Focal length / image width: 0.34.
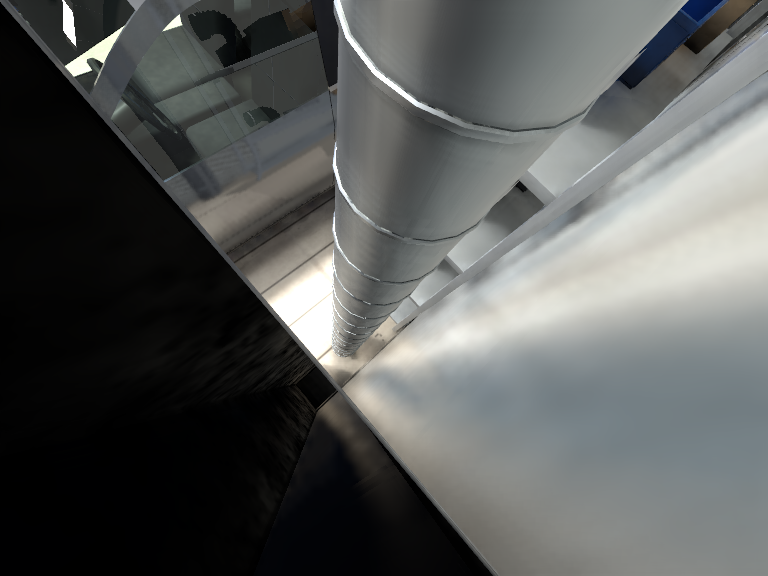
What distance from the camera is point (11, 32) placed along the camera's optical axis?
0.07 meters

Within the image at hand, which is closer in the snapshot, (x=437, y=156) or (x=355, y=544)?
(x=437, y=156)

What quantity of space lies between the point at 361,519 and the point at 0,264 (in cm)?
26.3

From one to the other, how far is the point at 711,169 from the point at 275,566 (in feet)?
1.89

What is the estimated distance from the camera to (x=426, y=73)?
0.13 m

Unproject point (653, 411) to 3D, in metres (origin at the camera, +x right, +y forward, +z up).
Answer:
(0.112, 0.118, -0.051)

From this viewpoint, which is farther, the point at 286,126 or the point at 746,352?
the point at 286,126

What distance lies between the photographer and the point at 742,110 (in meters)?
0.35

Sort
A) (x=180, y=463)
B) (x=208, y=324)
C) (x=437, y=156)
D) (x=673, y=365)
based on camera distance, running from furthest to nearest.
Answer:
(x=180, y=463) > (x=208, y=324) > (x=437, y=156) > (x=673, y=365)

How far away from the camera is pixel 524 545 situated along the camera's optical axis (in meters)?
0.11

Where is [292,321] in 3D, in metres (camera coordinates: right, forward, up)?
(-0.635, 1.972, -0.232)

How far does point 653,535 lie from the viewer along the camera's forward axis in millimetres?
86

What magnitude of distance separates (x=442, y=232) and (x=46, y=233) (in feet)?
0.79

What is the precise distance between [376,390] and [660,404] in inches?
24.89

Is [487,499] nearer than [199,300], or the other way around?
[487,499]

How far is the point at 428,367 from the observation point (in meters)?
0.48

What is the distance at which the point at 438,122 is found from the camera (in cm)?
14.9

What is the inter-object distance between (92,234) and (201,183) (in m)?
1.36

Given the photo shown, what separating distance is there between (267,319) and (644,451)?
0.40m

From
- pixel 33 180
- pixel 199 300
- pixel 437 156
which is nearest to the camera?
pixel 33 180

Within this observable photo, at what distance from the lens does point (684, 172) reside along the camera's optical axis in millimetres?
324

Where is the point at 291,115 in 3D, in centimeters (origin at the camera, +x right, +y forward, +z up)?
(-43.0, 132.2, 80.2)

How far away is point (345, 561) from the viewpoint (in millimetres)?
197
